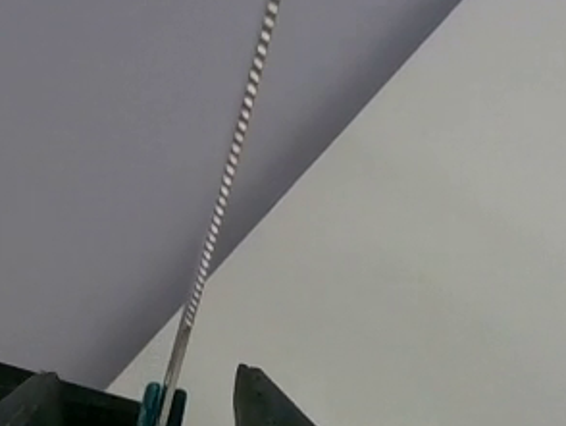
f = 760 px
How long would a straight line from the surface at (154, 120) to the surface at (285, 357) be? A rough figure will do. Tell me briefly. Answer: The distance separating the surface at (154, 120) and the surface at (285, 357) is roughly 8 in.
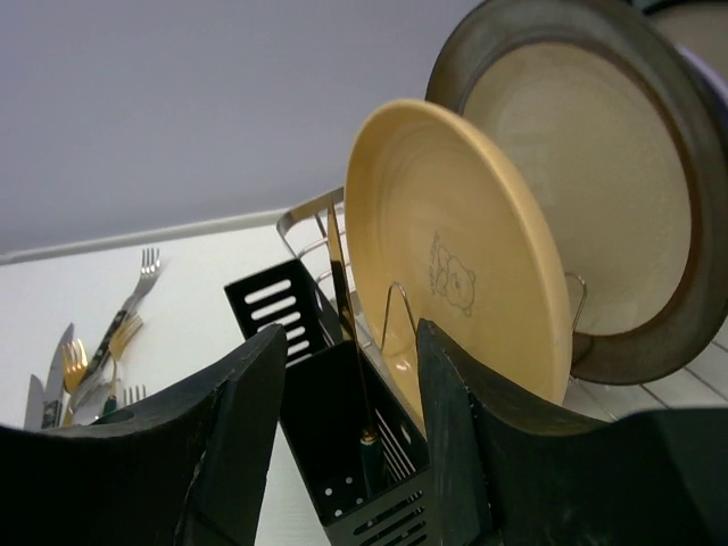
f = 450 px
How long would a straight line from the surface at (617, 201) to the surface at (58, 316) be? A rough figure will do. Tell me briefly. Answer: The distance separating the surface at (617, 201) and the surface at (58, 316) is roughly 23 in.
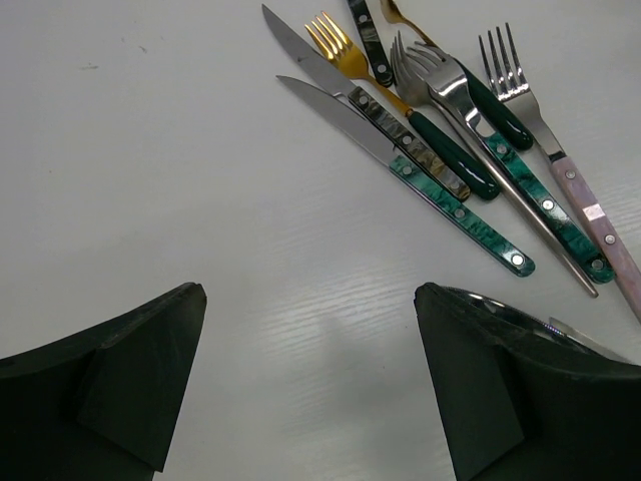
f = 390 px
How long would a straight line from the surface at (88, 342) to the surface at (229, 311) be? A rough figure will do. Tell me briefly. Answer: The distance separating the surface at (88, 342) and the surface at (229, 311) is roughly 8 in.
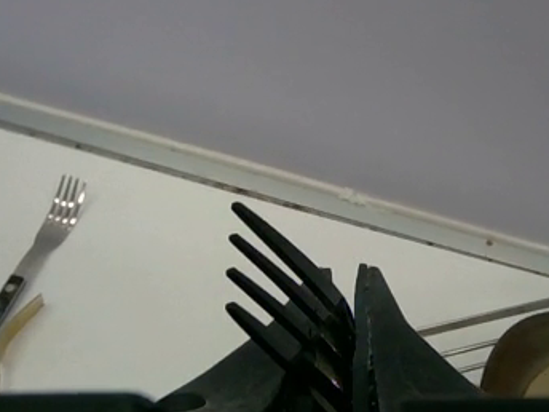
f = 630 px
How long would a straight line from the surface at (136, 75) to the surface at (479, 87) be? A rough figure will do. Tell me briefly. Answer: The distance separating the surface at (136, 75) and the surface at (479, 87) is roughly 12 in.
